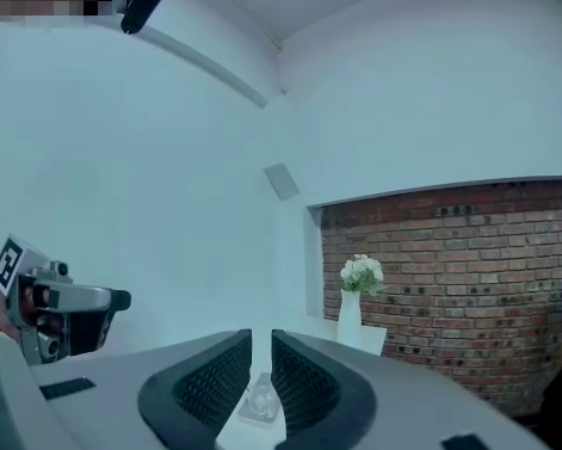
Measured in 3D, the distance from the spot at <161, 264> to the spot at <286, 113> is 111.9 centimetres.
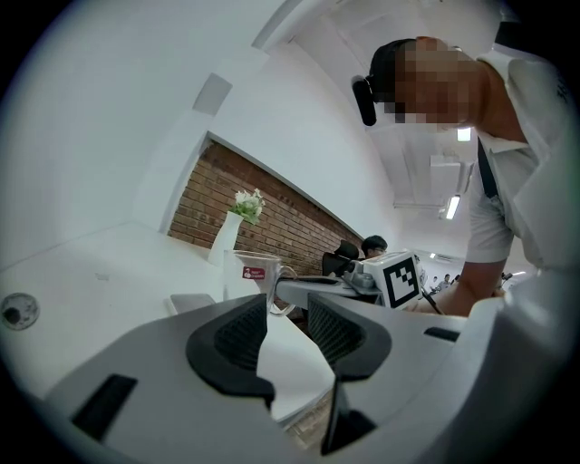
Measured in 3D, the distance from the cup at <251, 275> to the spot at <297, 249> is 125.7 centimetres.
